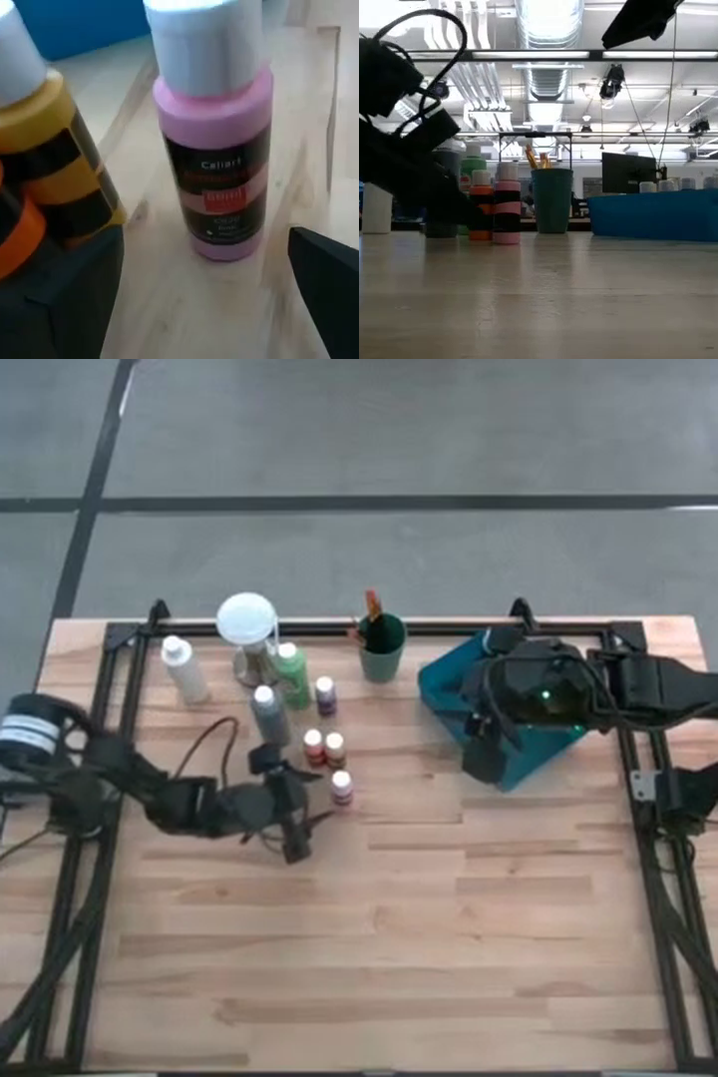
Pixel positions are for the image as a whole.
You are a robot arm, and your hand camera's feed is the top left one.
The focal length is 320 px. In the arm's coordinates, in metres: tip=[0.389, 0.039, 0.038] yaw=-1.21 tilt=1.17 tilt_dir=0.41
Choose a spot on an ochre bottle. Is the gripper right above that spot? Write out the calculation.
Ochre bottle: at (40, 141)
Going straight down, the gripper lands at: (207, 239)
Offset right in the image: about -0.048 m
Offset up in the image: about 0.016 m
Image right, in the arm's axes = (cos(yaw), sin(yaw)) = (cos(-1.21), sin(-1.21)) = (0.353, -0.936)
Image up, in the arm's axes = (-sin(yaw), cos(yaw)) = (0.936, 0.353)
Move = offset right * image right + offset up * image up = -0.048 * (0.353, -0.936) + 0.016 * (0.936, 0.353) = (-0.002, 0.051) m
Target = tip + move = (0.389, 0.039) + (-0.002, 0.051) = (0.387, 0.090) m
Distance to move = sqrt((-0.002)^2 + 0.051^2) = 0.051 m
Lined up (within 0.02 m)? 0.051 >= 0.02, so no
